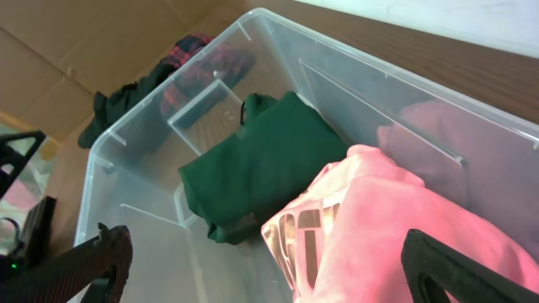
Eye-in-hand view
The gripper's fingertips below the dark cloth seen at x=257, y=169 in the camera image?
Yes.
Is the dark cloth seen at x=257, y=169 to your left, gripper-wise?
yes
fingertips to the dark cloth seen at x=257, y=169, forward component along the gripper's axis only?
It's 6.9 in.
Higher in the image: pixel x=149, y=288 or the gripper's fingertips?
In the image, the gripper's fingertips appear higher than pixel x=149, y=288.
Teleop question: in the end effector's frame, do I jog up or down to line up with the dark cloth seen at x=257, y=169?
It's down.
